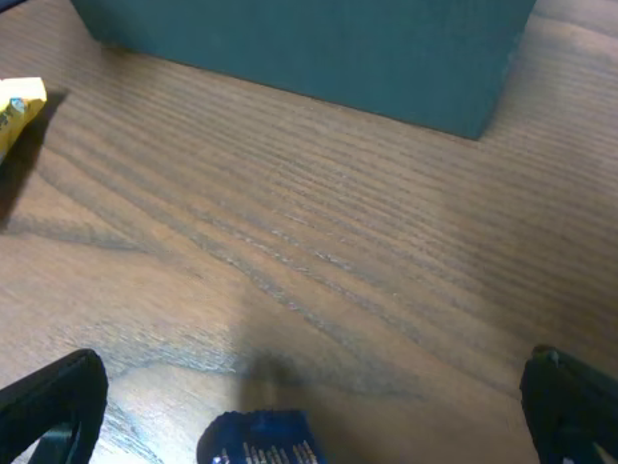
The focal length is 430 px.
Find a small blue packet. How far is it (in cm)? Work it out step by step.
Pixel: (263, 436)
Opposite edges: (203, 437), (312, 437)
Apparent size = 312 - 203 = 109 px
True size ≈ 3.0 cm
Depth = focal length × true size / apparent size = 430 × 3.0 / 109 = 11.8 cm
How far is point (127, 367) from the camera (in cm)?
14.9
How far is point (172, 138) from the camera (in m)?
0.196
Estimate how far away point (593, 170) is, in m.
0.175
